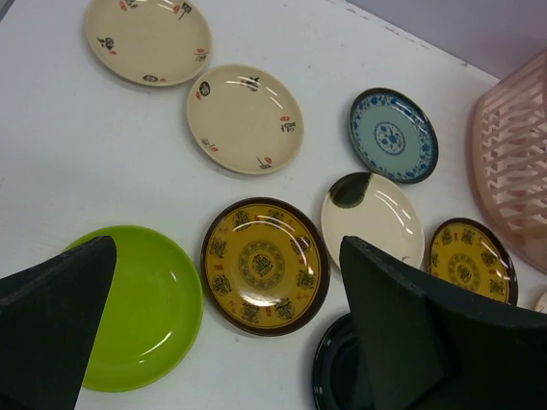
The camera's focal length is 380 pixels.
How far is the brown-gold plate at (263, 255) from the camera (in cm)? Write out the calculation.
Real span: about 14.8 cm
Opposite edges: (265, 198), (265, 335)
Apparent span = 335 - 198 = 137 px
Distance = focal length * real span / apparent span = 380 * 14.8 / 137 = 41.1 cm
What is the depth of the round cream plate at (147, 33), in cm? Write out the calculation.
Real span: about 14.9 cm
Opposite edges: (86, 34), (210, 34)
Apparent span = 210 - 86 = 124 px
Distance = focal length * real span / apparent span = 380 * 14.9 / 124 = 45.7 cm
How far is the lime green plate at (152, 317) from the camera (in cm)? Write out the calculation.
Real span: about 14.7 cm
Opposite edges: (130, 226), (147, 383)
Apparent span = sqrt((147 - 130)^2 + (383 - 226)^2) = 158 px
Distance = focal length * real span / apparent span = 380 * 14.7 / 158 = 35.4 cm
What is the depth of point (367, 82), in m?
0.56
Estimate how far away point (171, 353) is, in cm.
35.7
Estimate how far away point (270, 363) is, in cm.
39.0
